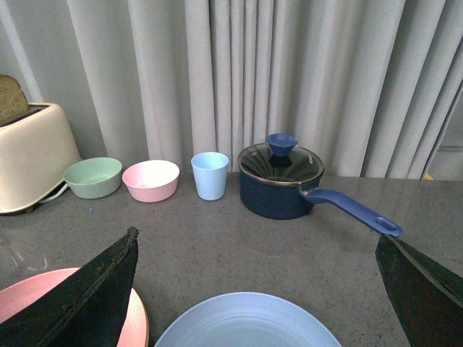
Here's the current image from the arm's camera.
Question: Along the approach direction, how far must the gripper still advance to reach the long blue handle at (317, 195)? Answer in inches. No need to be exact. Don't use digits.
Answer: thirteen inches

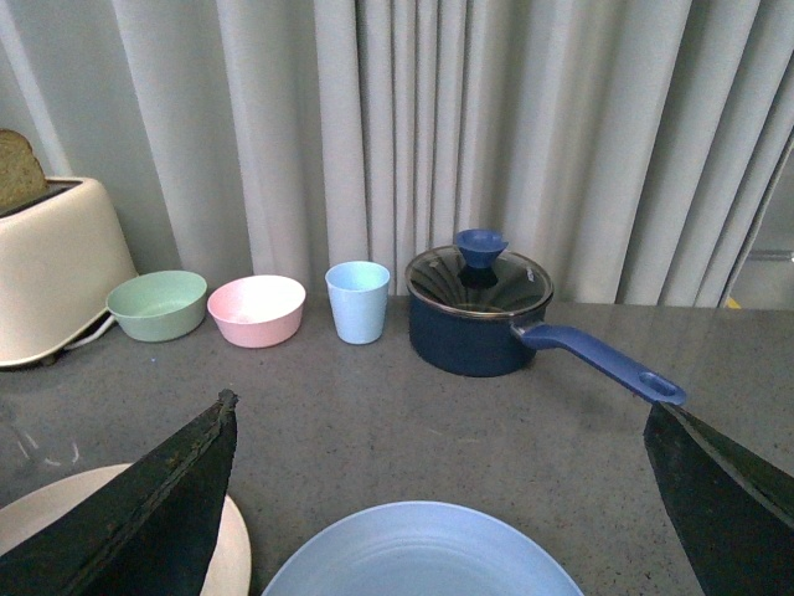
Question: Along the approach direction, how far must the gripper still advance to reach the long blue handle? Answer in inches. No need to be exact. Don't use digits.
Answer: eleven inches

